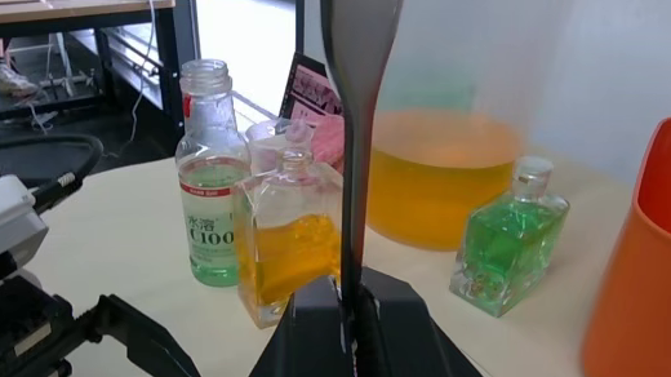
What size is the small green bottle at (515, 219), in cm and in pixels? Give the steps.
Real size ≈ 13.8 cm
Edges: (483, 309), (539, 157)
Apparent size = √((539 − 483)² + (309 − 157)²) = 162 px
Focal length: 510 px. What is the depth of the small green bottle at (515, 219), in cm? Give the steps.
Distance = focal length × real size ÷ apparent size = 510 × 13.8 ÷ 162 = 43.4 cm
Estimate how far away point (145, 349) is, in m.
0.266
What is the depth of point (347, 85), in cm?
8.3
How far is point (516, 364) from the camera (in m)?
0.402
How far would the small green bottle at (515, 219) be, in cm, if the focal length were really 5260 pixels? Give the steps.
Distance = focal length × real size ÷ apparent size = 5260 × 13.8 ÷ 162 = 448.1 cm
